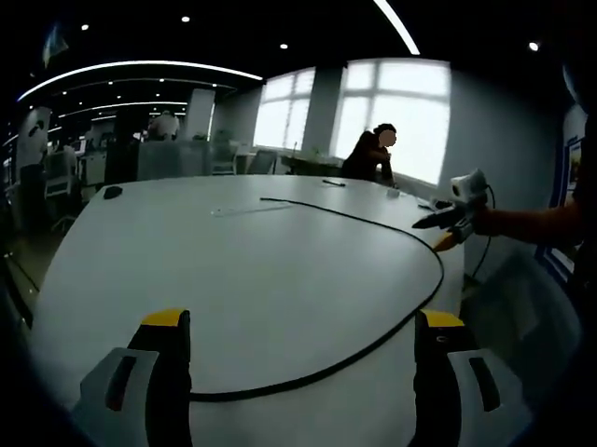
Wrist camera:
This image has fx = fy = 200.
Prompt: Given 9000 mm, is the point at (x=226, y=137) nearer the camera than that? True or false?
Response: true

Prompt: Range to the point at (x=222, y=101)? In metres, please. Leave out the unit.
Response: 5.330

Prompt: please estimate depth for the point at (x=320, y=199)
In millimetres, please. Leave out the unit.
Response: 847

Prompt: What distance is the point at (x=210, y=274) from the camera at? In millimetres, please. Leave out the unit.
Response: 280

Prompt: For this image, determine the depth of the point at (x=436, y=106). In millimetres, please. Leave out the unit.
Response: 1725

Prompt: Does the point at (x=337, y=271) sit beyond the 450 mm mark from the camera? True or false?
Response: false

